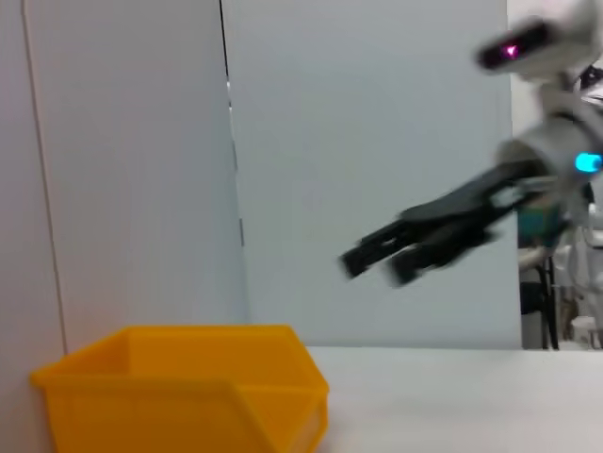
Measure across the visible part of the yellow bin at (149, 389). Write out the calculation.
True span ≈ 24.8 cm
Edges: (43, 389), (328, 389)
Span in pixels = 328 - 43 = 285 px
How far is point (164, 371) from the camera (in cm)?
58.7
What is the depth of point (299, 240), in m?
0.87
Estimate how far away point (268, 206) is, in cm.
87.7
